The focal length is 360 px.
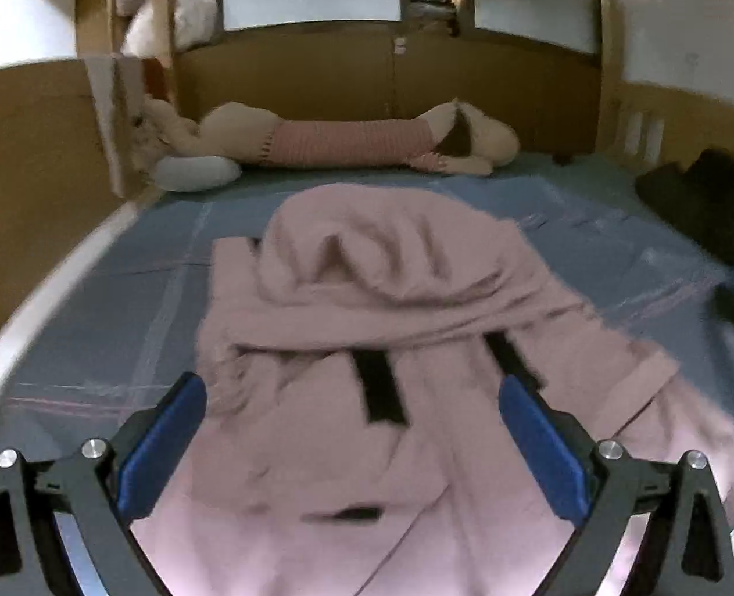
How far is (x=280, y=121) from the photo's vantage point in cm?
100.1

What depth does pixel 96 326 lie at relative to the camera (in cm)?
43.9

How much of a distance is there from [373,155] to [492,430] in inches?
36.34

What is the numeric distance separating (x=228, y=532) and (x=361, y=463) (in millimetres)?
105

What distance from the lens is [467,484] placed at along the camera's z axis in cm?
24.5

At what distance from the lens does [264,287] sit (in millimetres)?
386

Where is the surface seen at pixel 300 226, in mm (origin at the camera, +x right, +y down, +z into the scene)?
(-74, -80, 389)

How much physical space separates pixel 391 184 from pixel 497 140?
1.335ft

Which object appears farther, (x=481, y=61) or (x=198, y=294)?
(x=481, y=61)

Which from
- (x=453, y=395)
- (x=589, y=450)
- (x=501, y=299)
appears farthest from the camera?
(x=501, y=299)

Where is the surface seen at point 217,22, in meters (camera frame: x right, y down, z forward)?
(-0.560, -1.046, 0.977)

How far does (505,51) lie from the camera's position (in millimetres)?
1132

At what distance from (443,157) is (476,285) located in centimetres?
73.7

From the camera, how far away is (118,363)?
1.250ft

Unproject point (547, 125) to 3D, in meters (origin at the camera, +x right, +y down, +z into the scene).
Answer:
(0.823, -0.752, 1.324)

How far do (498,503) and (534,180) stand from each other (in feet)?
3.140

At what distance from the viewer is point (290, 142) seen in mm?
974

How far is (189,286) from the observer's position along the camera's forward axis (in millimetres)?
526

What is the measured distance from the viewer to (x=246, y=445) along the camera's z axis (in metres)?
0.236

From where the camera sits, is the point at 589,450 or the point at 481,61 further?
the point at 481,61

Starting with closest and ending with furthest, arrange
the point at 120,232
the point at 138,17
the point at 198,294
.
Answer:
the point at 198,294 < the point at 120,232 < the point at 138,17

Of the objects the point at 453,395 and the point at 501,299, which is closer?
the point at 453,395

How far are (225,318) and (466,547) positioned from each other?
32.5 cm
